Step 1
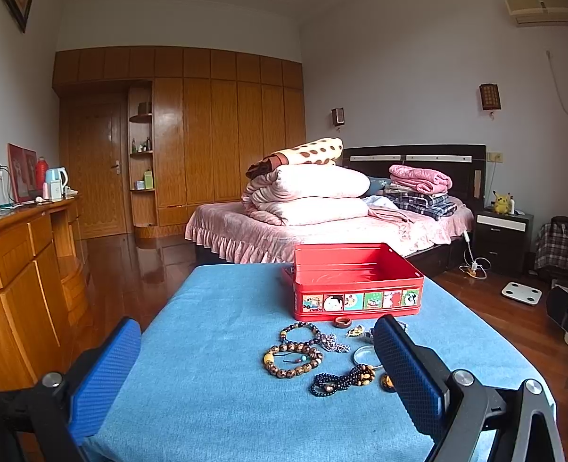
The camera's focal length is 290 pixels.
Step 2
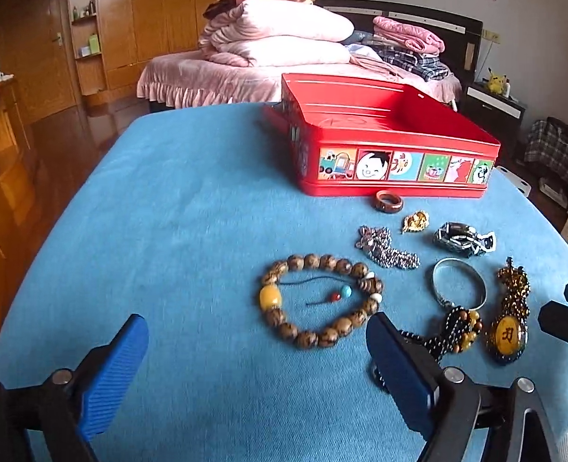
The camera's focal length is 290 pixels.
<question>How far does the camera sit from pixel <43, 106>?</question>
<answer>2.38 m</answer>
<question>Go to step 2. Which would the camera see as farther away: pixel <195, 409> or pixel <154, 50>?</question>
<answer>pixel <154, 50></answer>
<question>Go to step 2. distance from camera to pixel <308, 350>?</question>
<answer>0.15 m</answer>
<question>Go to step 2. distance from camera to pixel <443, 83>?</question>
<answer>1.62 m</answer>
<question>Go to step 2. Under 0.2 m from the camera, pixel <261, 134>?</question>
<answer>no</answer>
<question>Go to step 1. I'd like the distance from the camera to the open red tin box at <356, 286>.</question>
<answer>0.45 m</answer>
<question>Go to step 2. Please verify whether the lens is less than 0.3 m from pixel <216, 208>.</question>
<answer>yes</answer>
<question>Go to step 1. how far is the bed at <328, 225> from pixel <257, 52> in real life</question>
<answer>3.41 m</answer>
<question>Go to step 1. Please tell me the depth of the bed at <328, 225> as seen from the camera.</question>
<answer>1.50 m</answer>
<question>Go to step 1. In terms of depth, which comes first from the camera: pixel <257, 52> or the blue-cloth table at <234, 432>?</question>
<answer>the blue-cloth table at <234, 432></answer>
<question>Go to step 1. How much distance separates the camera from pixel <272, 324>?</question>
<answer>0.45 m</answer>
